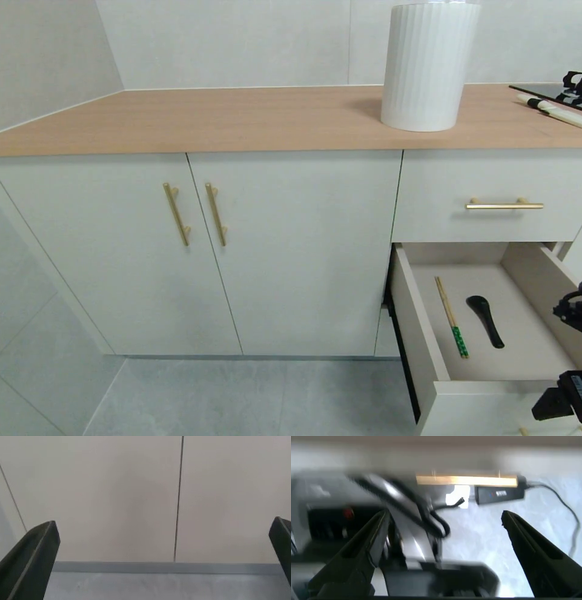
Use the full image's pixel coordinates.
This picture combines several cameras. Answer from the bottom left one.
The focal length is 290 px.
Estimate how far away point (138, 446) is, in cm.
60.5
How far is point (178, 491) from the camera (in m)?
0.686
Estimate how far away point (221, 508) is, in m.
0.720
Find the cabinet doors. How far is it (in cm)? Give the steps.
Location: (176, 459)
Endpoints: (2, 470), (179, 470)
Span in pixels = 179 − 2 = 177 px
Actual span ≈ 39.7 cm
Depth = focal length × actual span ÷ span in pixels = 290 × 39.7 ÷ 177 = 65.0 cm
